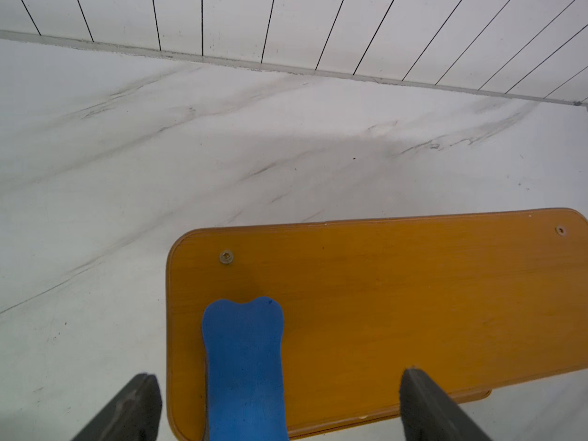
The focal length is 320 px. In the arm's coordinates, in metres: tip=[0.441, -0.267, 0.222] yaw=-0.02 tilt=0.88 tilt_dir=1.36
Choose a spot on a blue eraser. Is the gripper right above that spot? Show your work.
Blue eraser: pixel (245, 380)
Where the gripper would land: (248, 372)
Gap right in the picture ~ -0.001 m
Gap up in the picture ~ -0.003 m
Picture right, in the arm's axes = (cos(yaw), sin(yaw)) = (cos(-0.02), sin(-0.02)) = (1.000, -0.020)
Picture up, in the arm's axes = (-sin(yaw), cos(yaw)) = (0.020, 1.000)
Move = gap right * picture right + gap up * picture up = -0.001 * (1.000, -0.020) + (-0.003) * (0.020, 1.000) = (-0.001, -0.003) m
Goal = tip + move = (0.441, -0.267) + (-0.001, -0.003) = (0.440, -0.270) m
Distance to move = sqrt((-0.001)**2 + (-0.003)**2) = 0.003 m
Lined up (within 0.02 m)? 0.003 < 0.02, so yes
